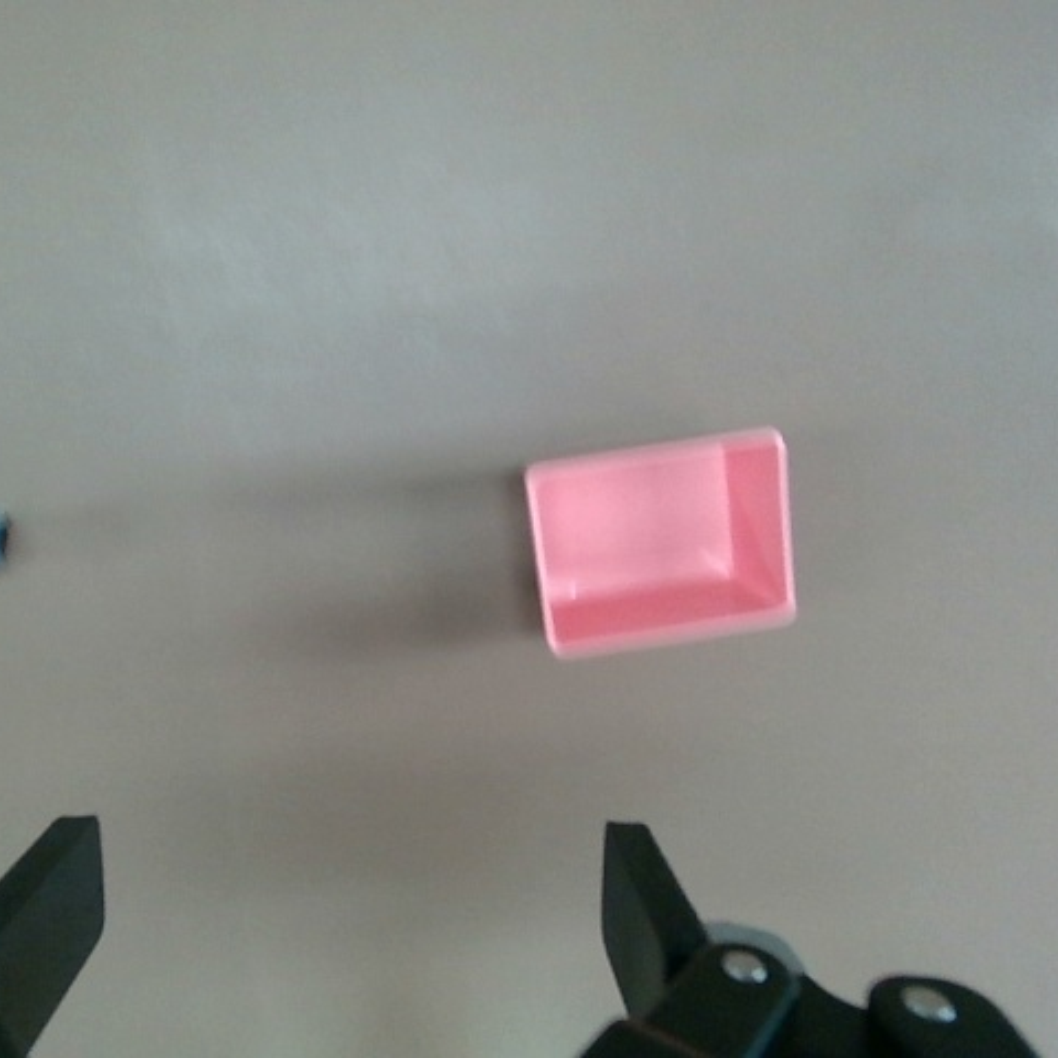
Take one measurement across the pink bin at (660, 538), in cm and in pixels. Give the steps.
True size ≈ 15.2 cm
Edges: (537, 560), (788, 526)
Size in the image = √((788 - 537)² + (560 - 526)²) = 253 px
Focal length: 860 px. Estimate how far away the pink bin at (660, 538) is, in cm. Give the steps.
Depth = focal length · true size / size in the image = 860 · 15.2 / 253 = 51.7 cm
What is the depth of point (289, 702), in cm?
56.8
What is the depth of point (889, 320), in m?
0.528
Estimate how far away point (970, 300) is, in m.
0.527
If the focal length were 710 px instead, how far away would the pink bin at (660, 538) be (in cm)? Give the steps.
Depth = focal length · true size / size in the image = 710 · 15.2 / 253 = 42.7 cm
